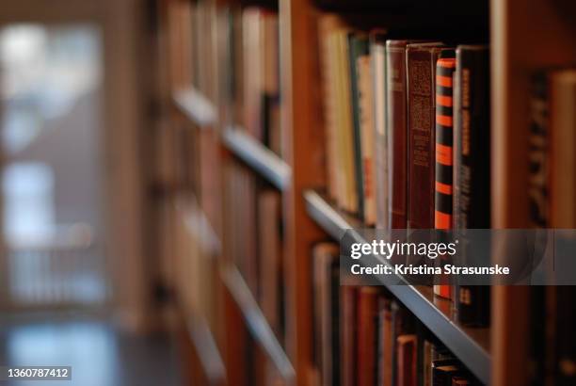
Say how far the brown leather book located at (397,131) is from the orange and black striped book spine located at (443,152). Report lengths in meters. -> Around 0.17 metres, point to point.
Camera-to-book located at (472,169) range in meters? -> Approximately 1.22 metres.
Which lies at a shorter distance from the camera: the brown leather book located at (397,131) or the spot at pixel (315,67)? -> I'd say the brown leather book located at (397,131).
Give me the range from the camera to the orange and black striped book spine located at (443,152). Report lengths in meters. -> It's roughly 1.28 metres from the lens.
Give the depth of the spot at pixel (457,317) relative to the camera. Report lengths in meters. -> Looks like 1.28 metres.
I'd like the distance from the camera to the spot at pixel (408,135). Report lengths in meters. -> It's about 1.42 metres away.
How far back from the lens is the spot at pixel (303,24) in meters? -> Its depth is about 1.84 metres.
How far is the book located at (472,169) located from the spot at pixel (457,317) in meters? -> I'd say 0.15 metres.
